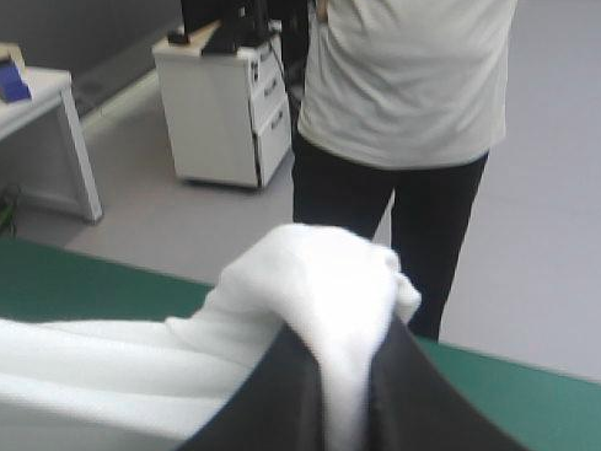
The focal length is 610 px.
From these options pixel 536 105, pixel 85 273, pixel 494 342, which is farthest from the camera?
pixel 536 105

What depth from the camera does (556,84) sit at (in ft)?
10.02

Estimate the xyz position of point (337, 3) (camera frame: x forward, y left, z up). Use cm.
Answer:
(104.3, -6.5, 39.2)

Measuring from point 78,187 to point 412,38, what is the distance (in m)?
1.64

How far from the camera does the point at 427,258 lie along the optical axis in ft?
4.37

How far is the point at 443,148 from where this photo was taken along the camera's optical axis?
1.12 meters

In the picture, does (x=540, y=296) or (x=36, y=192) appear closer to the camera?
(x=540, y=296)

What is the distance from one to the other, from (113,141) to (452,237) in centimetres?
203.8

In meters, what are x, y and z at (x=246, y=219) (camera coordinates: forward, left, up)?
(2.348, 0.207, 0.025)

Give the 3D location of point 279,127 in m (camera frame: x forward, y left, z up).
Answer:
(2.539, 0.088, 0.415)

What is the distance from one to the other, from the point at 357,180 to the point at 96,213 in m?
1.47

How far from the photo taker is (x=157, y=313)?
851 millimetres

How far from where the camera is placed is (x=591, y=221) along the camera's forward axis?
2.13 m

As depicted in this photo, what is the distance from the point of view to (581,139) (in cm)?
259.6

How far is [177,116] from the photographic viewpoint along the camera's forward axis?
238.4cm

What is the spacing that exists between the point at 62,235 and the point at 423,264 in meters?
1.51

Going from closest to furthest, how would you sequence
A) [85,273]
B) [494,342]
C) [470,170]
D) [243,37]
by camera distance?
[85,273] < [470,170] < [494,342] < [243,37]

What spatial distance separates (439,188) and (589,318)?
875 mm

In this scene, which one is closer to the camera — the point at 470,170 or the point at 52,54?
the point at 470,170

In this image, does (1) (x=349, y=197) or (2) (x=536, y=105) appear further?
(2) (x=536, y=105)

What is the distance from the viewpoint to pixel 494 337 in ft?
5.70

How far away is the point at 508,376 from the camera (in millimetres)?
766

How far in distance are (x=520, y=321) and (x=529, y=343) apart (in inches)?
3.34
